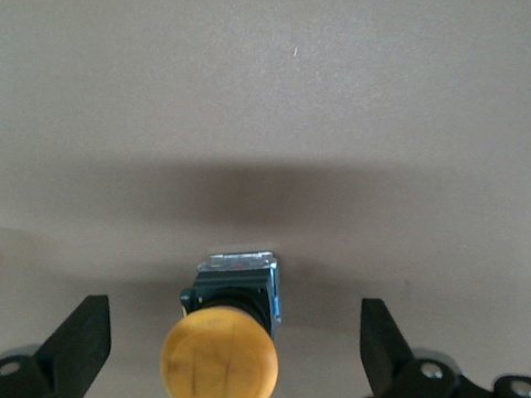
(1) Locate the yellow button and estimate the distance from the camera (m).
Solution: [220, 364], 0.137 m
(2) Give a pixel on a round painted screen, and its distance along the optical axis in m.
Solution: I don't see the round painted screen anywhere in the frame.
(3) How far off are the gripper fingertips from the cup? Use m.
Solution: I can't spot any cup.
